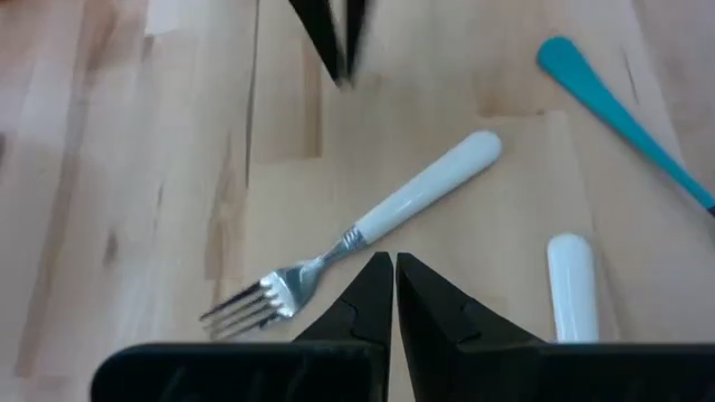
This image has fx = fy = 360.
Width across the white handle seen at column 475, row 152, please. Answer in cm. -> 1.5 centimetres
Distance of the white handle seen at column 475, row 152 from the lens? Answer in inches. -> 7.2 inches
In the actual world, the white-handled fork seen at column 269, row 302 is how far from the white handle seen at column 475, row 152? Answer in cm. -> 12.9 centimetres
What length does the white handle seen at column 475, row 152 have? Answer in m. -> 0.085 metres
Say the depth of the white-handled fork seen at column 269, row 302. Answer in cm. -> 18.5 centimetres
